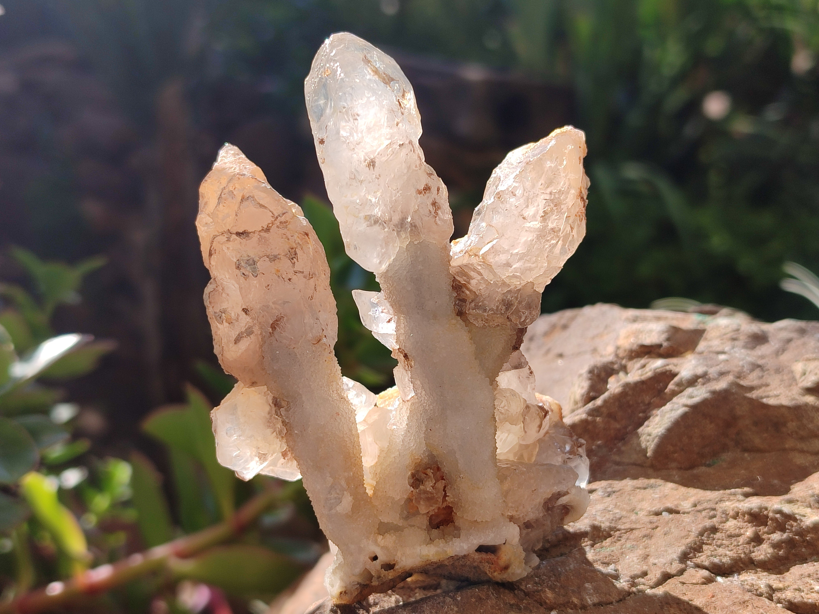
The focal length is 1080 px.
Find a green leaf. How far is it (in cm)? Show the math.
Position in the image: (195, 443)
Endpoints: (170, 405), (233, 512)
Apparent size = √((233 − 170)² + (512 − 405)²) = 124 px
Actual size ≈ 3.3 cm
Distance = focal length × actual size ÷ apparent size = 1080 × 3.3 ÷ 124 = 28.7 cm
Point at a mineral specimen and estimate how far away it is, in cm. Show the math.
Position in the image: (434, 319)
Endpoints: (336, 37), (446, 573)
Apparent size = √((446 − 336)² + (573 − 37)²) = 547 px
Actual size ≈ 8.8 cm
Distance = focal length × actual size ÷ apparent size = 1080 × 8.8 ÷ 547 = 17.4 cm
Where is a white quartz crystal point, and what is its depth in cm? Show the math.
Position in the image: (282, 351)
Endpoints: (223, 148), (351, 597)
Apparent size = √((351 − 223)² + (597 − 148)²) = 467 px
Actual size ≈ 7.4 cm
Distance = focal length × actual size ÷ apparent size = 1080 × 7.4 ÷ 467 = 17.1 cm
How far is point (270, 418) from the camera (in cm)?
17.7
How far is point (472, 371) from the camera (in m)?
0.175
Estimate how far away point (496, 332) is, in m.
0.177
